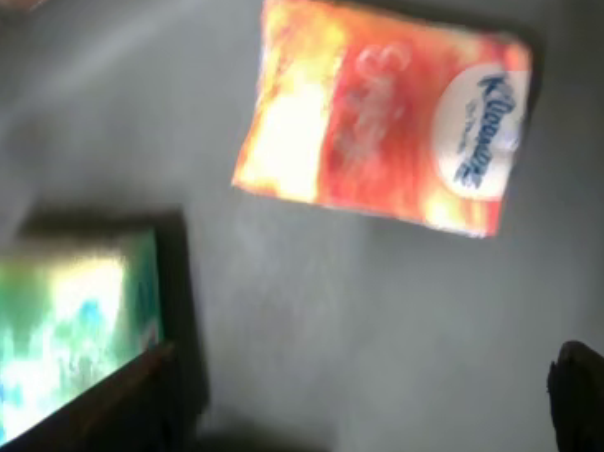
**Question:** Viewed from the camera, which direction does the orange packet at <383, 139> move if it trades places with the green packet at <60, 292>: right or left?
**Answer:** Left

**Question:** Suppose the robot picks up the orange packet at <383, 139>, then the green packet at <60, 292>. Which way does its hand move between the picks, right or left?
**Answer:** Left

